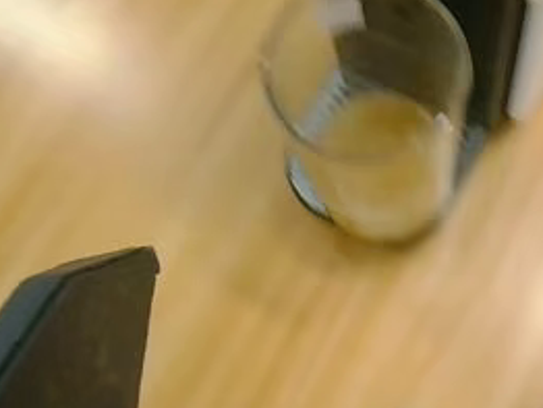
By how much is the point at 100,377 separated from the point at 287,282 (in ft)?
0.695

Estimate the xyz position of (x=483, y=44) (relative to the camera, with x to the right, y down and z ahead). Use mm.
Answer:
(84, -64, 244)

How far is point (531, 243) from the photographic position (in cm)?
28.7

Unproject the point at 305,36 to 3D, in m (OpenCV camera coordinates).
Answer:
(0.014, -0.062, 0.243)

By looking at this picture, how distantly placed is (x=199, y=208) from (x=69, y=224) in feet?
0.226

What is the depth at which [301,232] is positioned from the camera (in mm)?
317

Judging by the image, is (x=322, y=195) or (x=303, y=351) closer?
(x=322, y=195)

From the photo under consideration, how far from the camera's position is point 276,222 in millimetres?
323

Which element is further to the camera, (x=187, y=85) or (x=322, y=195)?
(x=187, y=85)

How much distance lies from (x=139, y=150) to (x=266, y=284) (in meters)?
0.105

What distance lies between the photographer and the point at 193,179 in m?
0.344

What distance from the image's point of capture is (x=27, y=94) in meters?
0.389

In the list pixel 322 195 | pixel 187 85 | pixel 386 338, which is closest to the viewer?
pixel 322 195

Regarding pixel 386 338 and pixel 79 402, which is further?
pixel 386 338

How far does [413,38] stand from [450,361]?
0.143 m

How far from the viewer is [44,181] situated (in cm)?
36.3

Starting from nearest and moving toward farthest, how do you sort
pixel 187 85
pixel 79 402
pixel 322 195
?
pixel 79 402, pixel 322 195, pixel 187 85

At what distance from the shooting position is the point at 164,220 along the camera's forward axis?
0.338m

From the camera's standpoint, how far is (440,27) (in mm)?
224

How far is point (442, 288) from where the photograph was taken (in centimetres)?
28.8

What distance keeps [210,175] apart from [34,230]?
0.095m

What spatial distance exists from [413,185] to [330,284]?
3.09 inches

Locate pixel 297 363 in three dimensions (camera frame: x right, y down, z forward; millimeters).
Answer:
(11, 76, 291)
